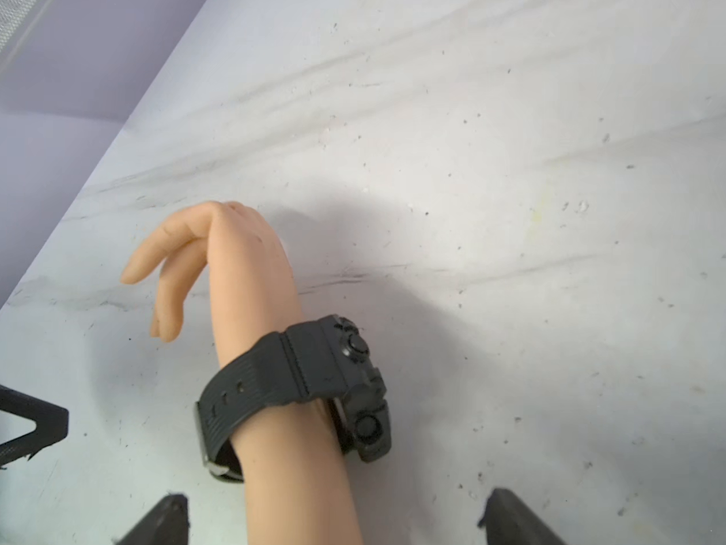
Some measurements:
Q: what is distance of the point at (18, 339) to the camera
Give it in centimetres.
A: 39.0
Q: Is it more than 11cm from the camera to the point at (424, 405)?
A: yes
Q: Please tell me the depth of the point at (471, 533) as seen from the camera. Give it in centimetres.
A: 14.2
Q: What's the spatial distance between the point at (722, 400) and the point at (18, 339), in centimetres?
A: 55.5
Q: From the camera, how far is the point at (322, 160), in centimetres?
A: 26.8
